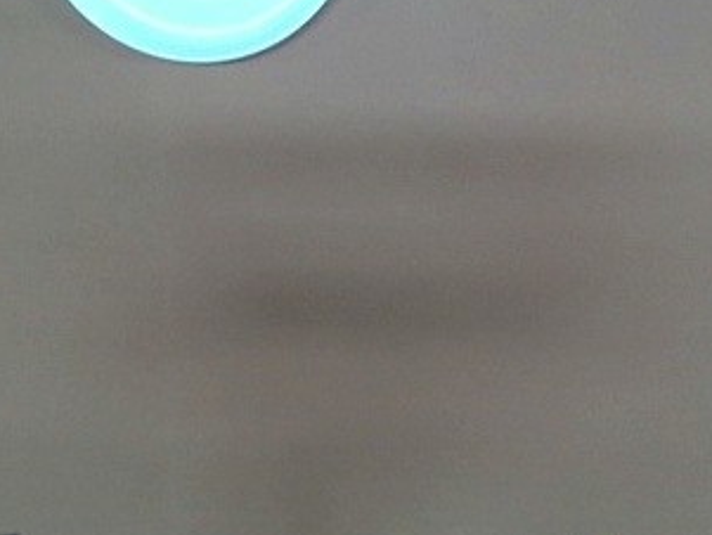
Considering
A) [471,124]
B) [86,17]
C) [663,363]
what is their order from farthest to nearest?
[663,363] > [471,124] > [86,17]

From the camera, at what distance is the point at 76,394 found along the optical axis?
0.61 m

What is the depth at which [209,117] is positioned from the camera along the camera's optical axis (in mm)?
552

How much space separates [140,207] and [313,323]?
0.13 metres

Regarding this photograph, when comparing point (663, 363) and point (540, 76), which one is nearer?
point (540, 76)

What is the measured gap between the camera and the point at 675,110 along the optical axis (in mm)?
550

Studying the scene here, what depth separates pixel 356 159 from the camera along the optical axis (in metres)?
0.56

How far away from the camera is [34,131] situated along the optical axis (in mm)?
554

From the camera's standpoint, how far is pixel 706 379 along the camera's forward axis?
60.8cm

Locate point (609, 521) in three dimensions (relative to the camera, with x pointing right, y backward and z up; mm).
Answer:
(177, -644, -177)

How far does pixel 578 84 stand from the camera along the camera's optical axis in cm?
54.5

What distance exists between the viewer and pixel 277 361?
60.3 cm

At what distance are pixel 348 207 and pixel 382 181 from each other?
0.03m

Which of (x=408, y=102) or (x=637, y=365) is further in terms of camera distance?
(x=637, y=365)

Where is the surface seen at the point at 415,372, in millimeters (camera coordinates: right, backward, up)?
(39, -606, -69)

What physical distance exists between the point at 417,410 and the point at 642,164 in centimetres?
21.6

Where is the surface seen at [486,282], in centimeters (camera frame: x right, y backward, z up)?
(8.3, -58.6, -0.9)

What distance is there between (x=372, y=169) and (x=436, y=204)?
1.80 inches

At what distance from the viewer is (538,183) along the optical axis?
565 millimetres

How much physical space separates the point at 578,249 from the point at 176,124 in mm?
262

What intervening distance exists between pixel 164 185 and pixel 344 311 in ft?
0.45

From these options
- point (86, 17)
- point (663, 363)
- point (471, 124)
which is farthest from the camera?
point (663, 363)

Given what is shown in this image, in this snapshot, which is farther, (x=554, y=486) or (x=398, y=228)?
(x=554, y=486)
